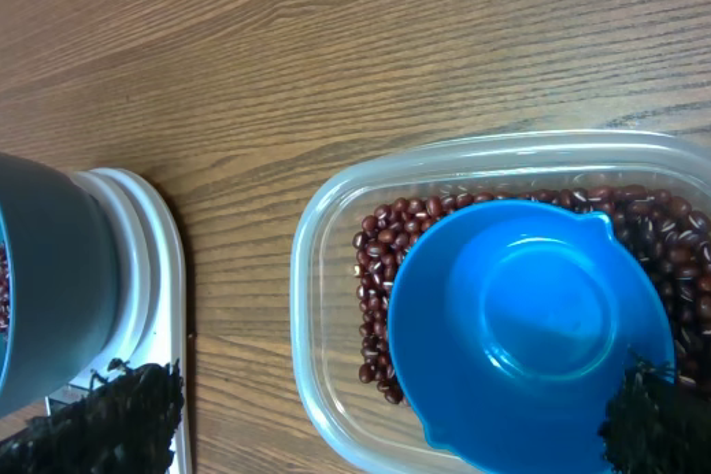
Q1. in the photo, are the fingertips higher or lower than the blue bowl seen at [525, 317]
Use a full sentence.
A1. The fingertips are lower in the photo.

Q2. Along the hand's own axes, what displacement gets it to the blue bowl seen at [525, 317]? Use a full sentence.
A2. Using the gripper's own axes, the move from the fingertips to the blue bowl seen at [525, 317] is 4.7 cm right, 3.2 cm down and 7.0 cm forward.

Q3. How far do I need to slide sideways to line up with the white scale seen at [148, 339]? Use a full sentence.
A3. The left/right displacement of the white scale relative to the tool tip is 16.8 cm left.

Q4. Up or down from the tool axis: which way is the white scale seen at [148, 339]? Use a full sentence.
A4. To aim directly at the white scale seen at [148, 339], the end effector must shift, in its own frame, down.

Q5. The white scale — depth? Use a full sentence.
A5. The white scale sits 29.0 cm from the camera.

